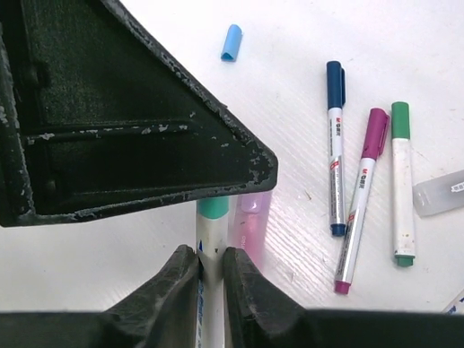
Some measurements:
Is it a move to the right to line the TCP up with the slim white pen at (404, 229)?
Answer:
yes
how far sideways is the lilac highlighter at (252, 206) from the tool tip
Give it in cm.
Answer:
right: 2.7 cm
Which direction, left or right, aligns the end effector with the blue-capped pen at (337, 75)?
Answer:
right
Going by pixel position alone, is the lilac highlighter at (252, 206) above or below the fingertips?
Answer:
above
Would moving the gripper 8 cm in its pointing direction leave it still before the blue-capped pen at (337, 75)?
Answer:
yes
